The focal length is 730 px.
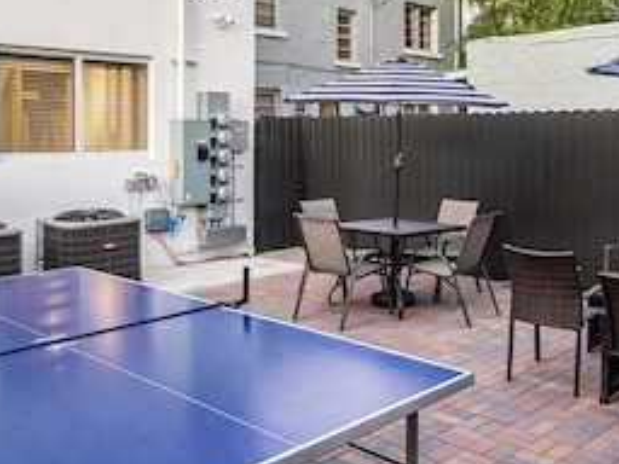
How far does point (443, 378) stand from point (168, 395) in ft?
3.07

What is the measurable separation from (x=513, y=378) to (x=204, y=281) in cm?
423

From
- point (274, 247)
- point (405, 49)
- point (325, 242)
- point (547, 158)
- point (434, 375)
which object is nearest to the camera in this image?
point (434, 375)

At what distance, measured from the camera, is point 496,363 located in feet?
17.7

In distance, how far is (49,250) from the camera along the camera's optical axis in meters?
7.71

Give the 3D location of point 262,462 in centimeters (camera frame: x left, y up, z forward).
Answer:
(11, -59, 199)

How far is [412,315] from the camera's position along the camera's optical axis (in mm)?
6848

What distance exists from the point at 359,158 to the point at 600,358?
18.2ft

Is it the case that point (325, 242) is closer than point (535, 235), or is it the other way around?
point (325, 242)

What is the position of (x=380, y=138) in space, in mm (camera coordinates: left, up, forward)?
(-979, 1275, 9709)

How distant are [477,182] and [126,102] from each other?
4.28m

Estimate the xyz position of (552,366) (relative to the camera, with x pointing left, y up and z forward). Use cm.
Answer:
(-178, -96, 533)

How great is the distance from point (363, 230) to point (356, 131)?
10.5 ft

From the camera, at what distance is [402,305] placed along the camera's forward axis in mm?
6904

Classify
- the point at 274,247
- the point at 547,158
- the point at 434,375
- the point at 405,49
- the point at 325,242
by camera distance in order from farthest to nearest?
the point at 405,49
the point at 274,247
the point at 547,158
the point at 325,242
the point at 434,375

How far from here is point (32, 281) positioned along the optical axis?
4.31 m

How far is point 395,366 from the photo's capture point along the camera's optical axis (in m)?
2.76

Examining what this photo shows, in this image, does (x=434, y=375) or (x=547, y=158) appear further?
(x=547, y=158)

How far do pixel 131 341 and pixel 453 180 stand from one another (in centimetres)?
629

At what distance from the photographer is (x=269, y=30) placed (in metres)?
14.2

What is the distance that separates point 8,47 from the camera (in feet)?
24.9

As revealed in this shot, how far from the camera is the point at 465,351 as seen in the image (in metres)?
5.70

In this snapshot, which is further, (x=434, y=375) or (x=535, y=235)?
(x=535, y=235)
